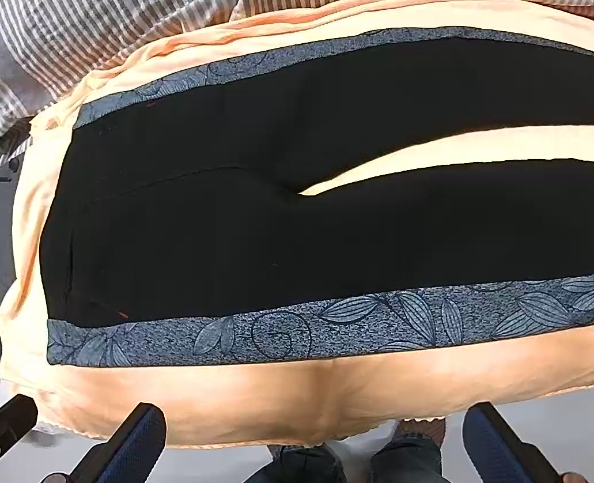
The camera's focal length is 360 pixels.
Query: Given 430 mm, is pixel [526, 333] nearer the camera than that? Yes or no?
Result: yes
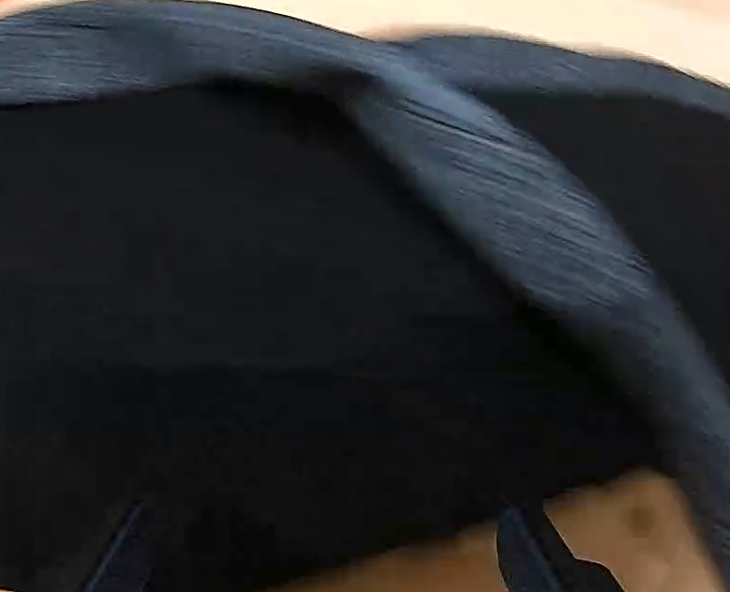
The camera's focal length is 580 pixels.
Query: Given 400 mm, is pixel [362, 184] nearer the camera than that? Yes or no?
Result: yes
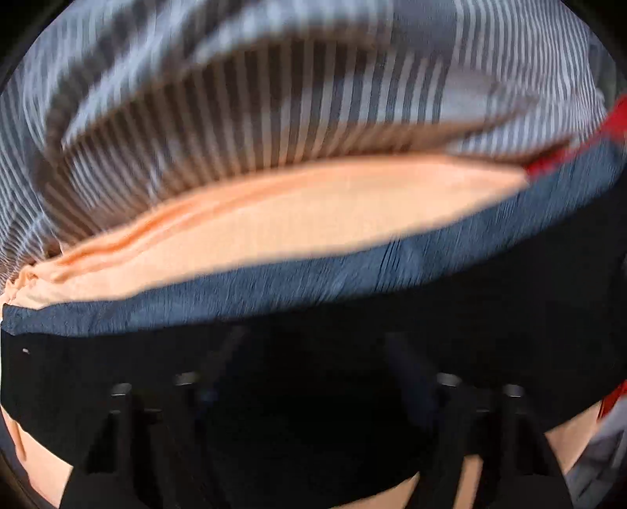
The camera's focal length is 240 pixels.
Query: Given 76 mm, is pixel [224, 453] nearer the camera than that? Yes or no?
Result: no
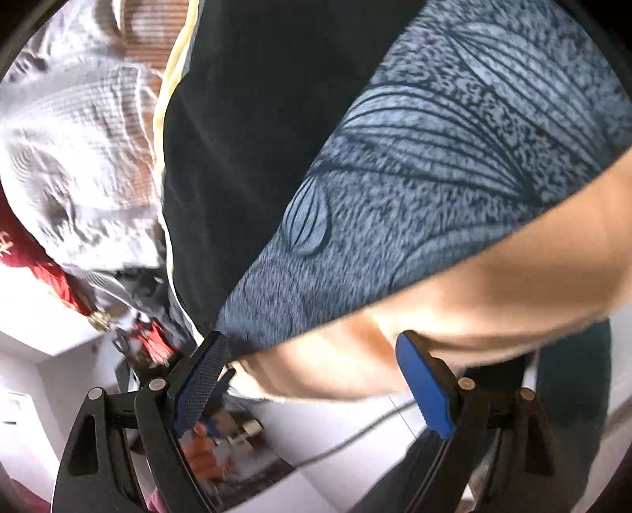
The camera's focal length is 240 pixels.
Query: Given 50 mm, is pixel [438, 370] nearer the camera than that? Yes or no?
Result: no
